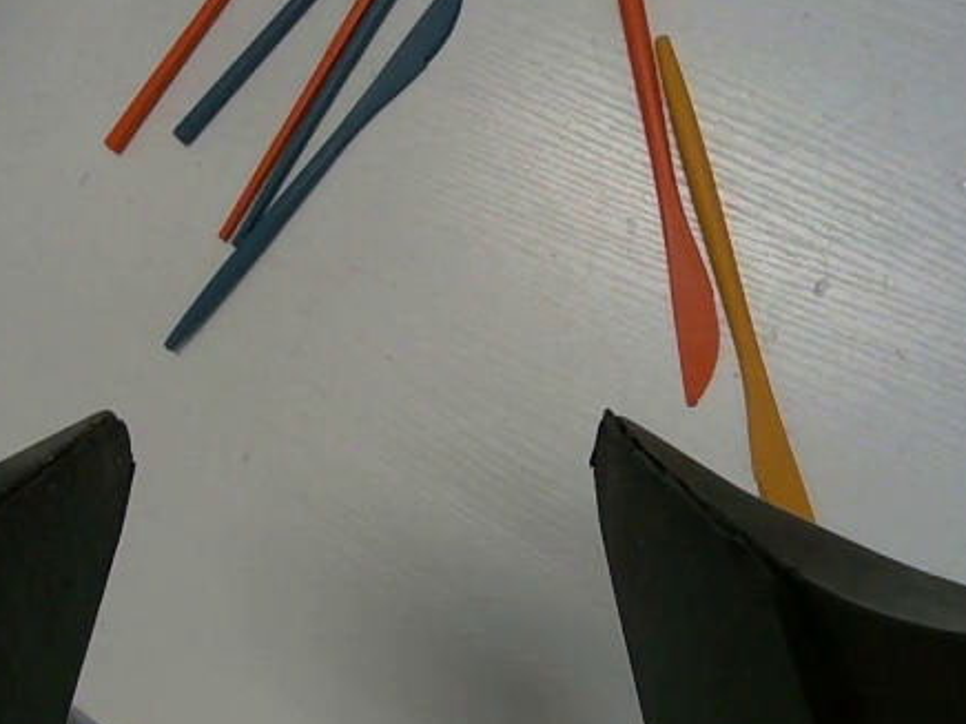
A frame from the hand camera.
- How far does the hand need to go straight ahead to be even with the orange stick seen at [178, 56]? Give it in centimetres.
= 24.0
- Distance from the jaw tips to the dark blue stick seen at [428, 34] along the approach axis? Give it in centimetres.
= 21.8
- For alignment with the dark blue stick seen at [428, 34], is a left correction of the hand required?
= No.
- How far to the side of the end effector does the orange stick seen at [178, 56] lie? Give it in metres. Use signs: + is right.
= -0.087
